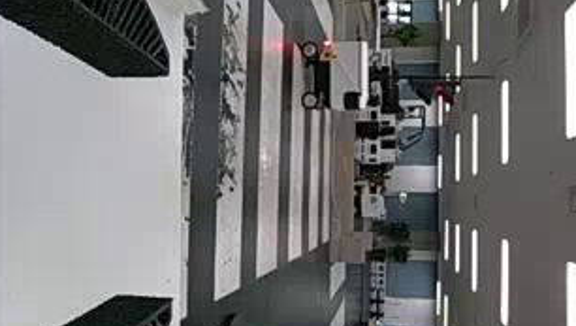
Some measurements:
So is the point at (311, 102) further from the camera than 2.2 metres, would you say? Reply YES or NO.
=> YES
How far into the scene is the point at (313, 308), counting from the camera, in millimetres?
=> Somewhere near 5223 millimetres.
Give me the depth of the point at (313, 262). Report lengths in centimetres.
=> About 520.2 centimetres from the camera.
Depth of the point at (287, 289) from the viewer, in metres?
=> Around 3.991 metres.
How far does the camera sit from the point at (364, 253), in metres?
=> About 6.570 metres.
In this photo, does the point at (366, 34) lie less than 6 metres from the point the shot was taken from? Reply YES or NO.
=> NO
